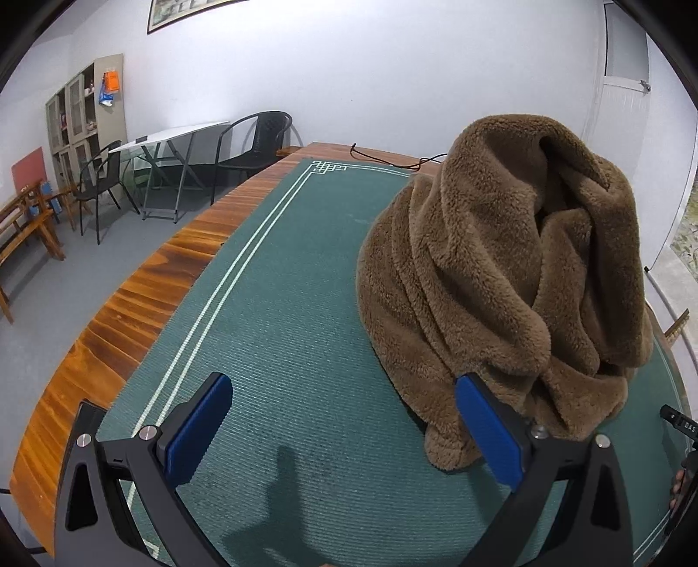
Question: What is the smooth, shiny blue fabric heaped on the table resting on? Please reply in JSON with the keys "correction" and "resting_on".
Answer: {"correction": "The heaped fabric is brown and fuzzy, not smooth, shiny and blue", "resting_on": "a green mat"}

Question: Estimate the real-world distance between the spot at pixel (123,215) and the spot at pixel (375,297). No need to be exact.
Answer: 110 in

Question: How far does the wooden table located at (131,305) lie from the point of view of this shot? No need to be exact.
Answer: 8 in

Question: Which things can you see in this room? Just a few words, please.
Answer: Brown fuzzy fabric, green mat, tables, chairs, cabinet, gripper

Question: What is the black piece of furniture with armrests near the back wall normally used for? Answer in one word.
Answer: Sitting

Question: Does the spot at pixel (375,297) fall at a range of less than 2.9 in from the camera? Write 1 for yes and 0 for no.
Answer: 0

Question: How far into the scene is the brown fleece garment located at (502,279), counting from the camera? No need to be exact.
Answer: 4 in

